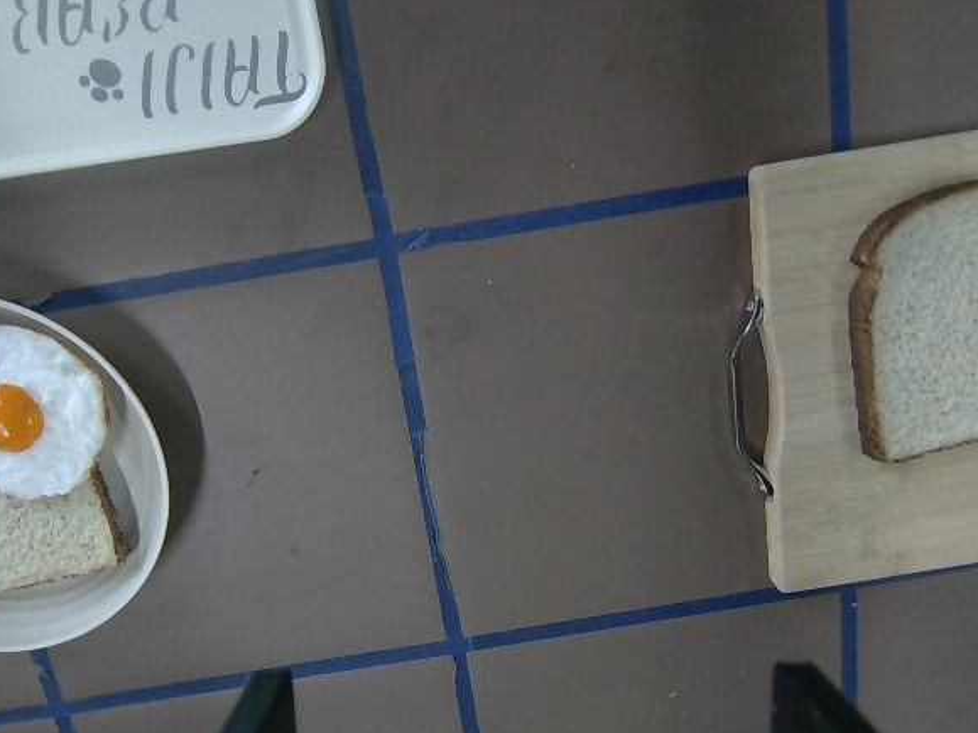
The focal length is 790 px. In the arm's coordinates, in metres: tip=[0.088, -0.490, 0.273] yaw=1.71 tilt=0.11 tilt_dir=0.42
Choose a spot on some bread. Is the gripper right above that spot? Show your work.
Bread: at (929, 291)
Going straight down, the gripper lands at: (476, 396)
Error right in the image ≈ 0.229 m
Error up in the image ≈ 0.054 m
Image right, in the arm's axes = (cos(yaw), sin(yaw)) = (cos(1.71), sin(1.71)) = (-0.139, 0.990)
Image up, in the arm's axes = (-sin(yaw), cos(yaw)) = (-0.990, -0.139)
Move = error right × image right + error up × image up = 0.229 × (-0.139, 0.990) + 0.054 × (-0.990, -0.139) = (-0.085, 0.219) m
Goal = tip + move = (0.088, -0.490) + (-0.085, 0.219) = (0.003, -0.271) m
Length of the move = √((-0.085)² + 0.219²) = 0.235 m
Lined up (within 0.02 m)? 0.235 ≥ 0.02, so no
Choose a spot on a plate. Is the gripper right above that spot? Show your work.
Plate: at (44, 615)
Going straight down, the gripper lands at: (476, 396)
Error right in the image ≈ -0.246 m
Error up in the image ≈ -0.117 m
Image right, in the arm's axes = (cos(yaw), sin(yaw)) = (cos(1.71), sin(1.71)) = (-0.139, 0.990)
Image up, in the arm's axes = (-sin(yaw), cos(yaw)) = (-0.990, -0.139)
Move = error right × image right + error up × image up = -0.246 × (-0.139, 0.990) + (-0.117) × (-0.990, -0.139) = (0.150, -0.227) m
Goal = tip + move = (0.088, -0.490) + (0.150, -0.227) = (0.238, -0.717) m
Length of the move = √(0.150² + (-0.227)²) = 0.272 m
Lined up (within 0.02 m)? 0.272 ≥ 0.02, so no
